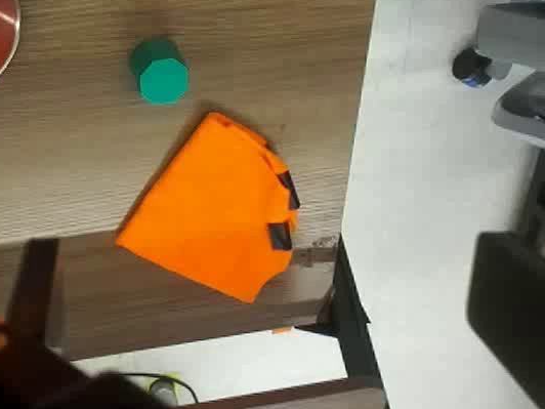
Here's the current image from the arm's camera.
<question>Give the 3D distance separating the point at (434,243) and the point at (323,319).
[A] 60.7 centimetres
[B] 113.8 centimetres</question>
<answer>[B]</answer>
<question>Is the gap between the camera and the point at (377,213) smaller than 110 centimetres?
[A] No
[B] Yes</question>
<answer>[A]</answer>
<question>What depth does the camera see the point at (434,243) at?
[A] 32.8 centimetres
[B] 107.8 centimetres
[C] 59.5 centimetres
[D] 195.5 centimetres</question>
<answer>[D]</answer>
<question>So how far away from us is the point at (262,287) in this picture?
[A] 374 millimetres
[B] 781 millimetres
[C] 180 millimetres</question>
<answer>[B]</answer>
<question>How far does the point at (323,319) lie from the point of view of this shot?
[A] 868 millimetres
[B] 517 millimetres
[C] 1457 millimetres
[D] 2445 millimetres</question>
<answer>[A]</answer>
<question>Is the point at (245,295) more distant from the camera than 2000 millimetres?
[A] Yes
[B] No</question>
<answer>[B]</answer>
